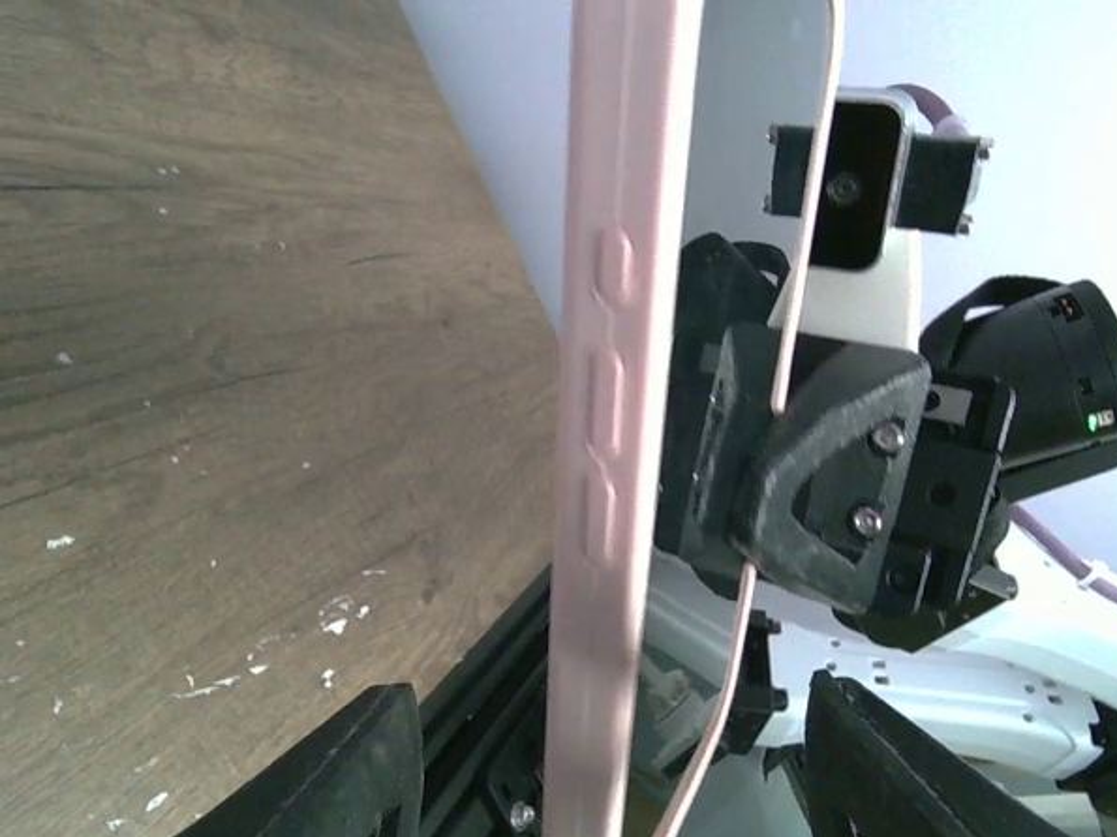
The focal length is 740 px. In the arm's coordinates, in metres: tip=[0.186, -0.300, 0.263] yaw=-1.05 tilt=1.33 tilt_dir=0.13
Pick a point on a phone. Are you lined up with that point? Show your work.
Phone: pixel (635, 47)
Going straight down, the gripper lands at: (604, 726)
Error right in the picture ≈ -0.057 m (measured parallel to the ground, though from here the point appears right of the landing spot)
Error up in the picture ≈ 0.036 m
Picture right, in the arm's axes = (cos(yaw), sin(yaw)) = (cos(-1.05), sin(-1.05)) = (0.498, -0.867)
Picture up, in the arm's axes = (-sin(yaw), cos(yaw)) = (0.867, 0.498)
Move = error right × picture right + error up × picture up = -0.057 × (0.498, -0.867) + 0.036 × (0.867, 0.498) = (0.003, 0.067) m
Goal = tip + move = (0.186, -0.300) + (0.003, 0.067) = (0.189, -0.233) m
Distance to move = √(0.003² + 0.067²) = 0.067 m
Lined up (within 0.02 m)? 0.067 ≥ 0.02, so no
